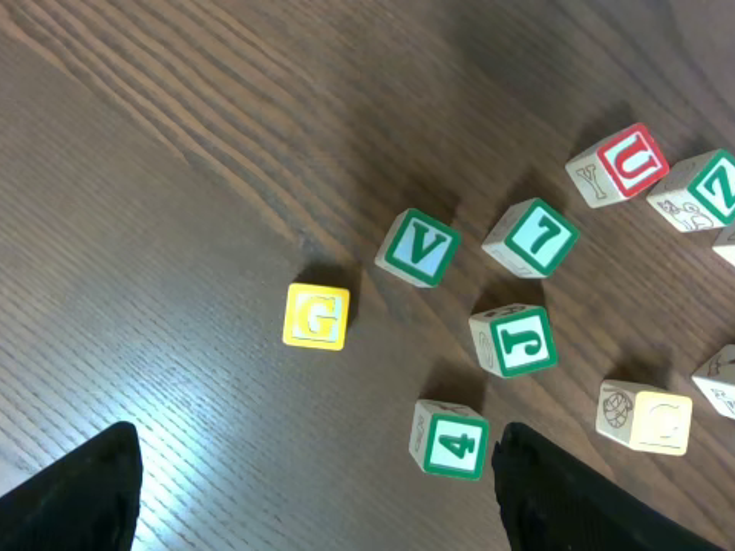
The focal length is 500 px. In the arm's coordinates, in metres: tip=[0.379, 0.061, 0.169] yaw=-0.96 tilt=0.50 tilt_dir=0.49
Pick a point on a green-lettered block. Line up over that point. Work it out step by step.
Green-lettered block: at (421, 244)
Spot straight below the gripper: (290, 349)
Gap right in the image ≈ 0.063 m
Gap up in the image ≈ 0.056 m
Image right, in the arm's axes = (cos(yaw), sin(yaw)) = (cos(-0.96), sin(-0.96)) = (0.574, -0.819)
Image up, in the arm's axes = (-sin(yaw), cos(yaw)) = (0.819, 0.574)
Move = gap right × image right + gap up × image up = 0.063 × (0.574, -0.819) + 0.056 × (0.819, 0.574) = (0.082, -0.019) m
New position = tip + move = (0.379, 0.061) + (0.082, -0.019) = (0.461, 0.042) m
Length of the move = √(0.082² + (-0.019)²) = 0.084 m
Lined up already (within 0.02 m)? 0.084 ≥ 0.02, so no
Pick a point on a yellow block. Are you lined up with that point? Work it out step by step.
Yellow block: at (316, 320)
Spot straight below the gripper: (290, 349)
Gap right in the image ≈ 0.011 m
Gap up in the image ≈ 0.018 m
Image right, in the arm's axes = (cos(yaw), sin(yaw)) = (cos(-0.96), sin(-0.96)) = (0.574, -0.819)
Image up, in the arm's axes = (-sin(yaw), cos(yaw)) = (0.819, 0.574)
Move = gap right × image right + gap up × image up = 0.011 × (0.574, -0.819) + 0.018 × (0.819, 0.574) = (0.021, 0.001) m
New position = tip + move = (0.379, 0.061) + (0.021, 0.001) = (0.400, 0.062) m
Length of the move = √(0.021² + 0.001²) = 0.021 m
Lined up (within 0.02 m)? 0.021 ≥ 0.02, so no
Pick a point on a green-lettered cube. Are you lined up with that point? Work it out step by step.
Green-lettered cube: at (449, 436)
Spot straight below the gripper: (290, 349)
Gap right in the image ≈ 0.079 m
Gap up in the image ≈ -0.039 m
Image right, in the arm's axes = (cos(yaw), sin(yaw)) = (cos(-0.96), sin(-0.96)) = (0.574, -0.819)
Image up, in the arm's axes = (-sin(yaw), cos(yaw)) = (0.819, 0.574)
Move = gap right × image right + gap up × image up = 0.079 × (0.574, -0.819) + (-0.039) × (0.819, 0.574) = (0.013, -0.087) m
New position = tip + move = (0.379, 0.061) + (0.013, -0.087) = (0.392, -0.026) m
Length of the move = √(0.013² + (-0.087)²) = 0.088 m
Lined up (within 0.02 m)? 0.088 ≥ 0.02, so no
